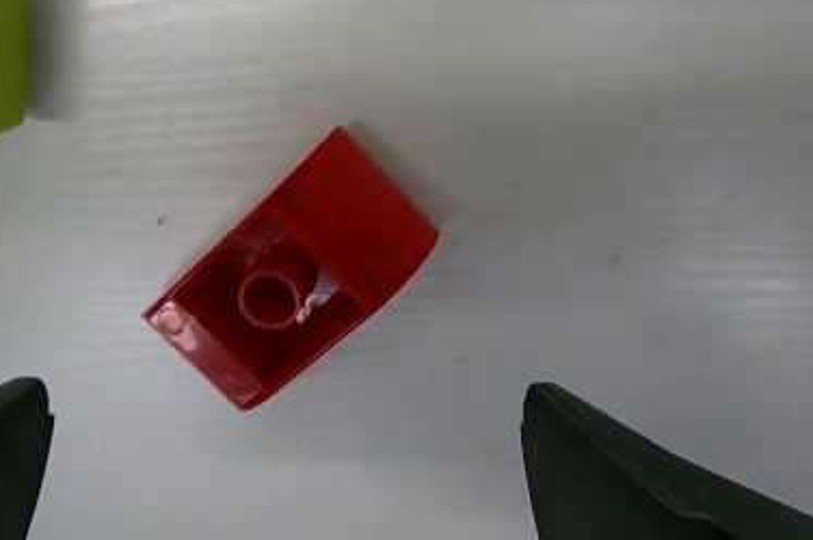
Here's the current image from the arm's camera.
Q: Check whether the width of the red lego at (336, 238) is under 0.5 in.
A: nope
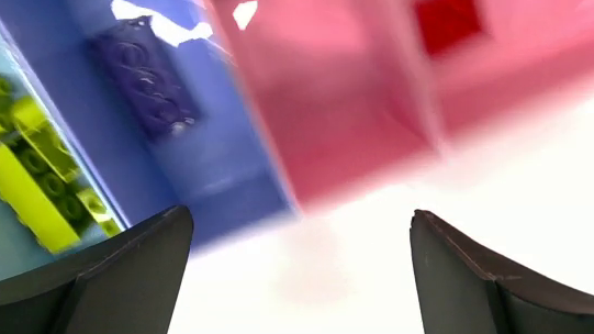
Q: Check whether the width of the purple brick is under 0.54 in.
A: nope
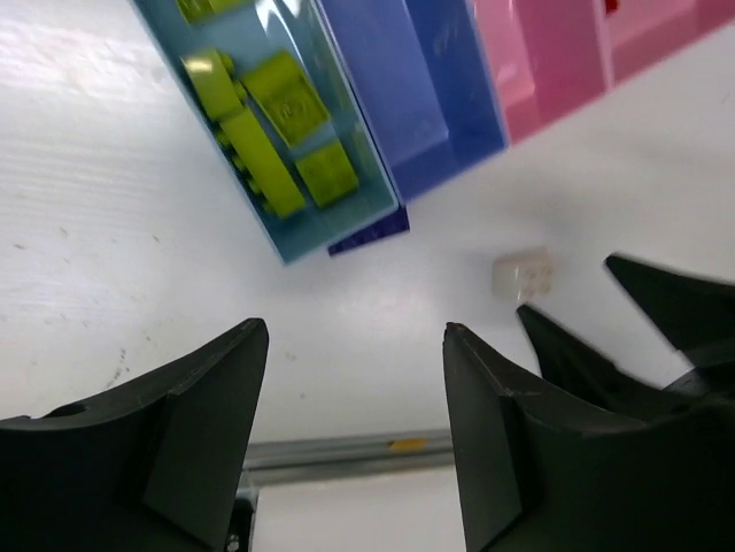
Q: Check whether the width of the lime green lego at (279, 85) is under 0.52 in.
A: nope
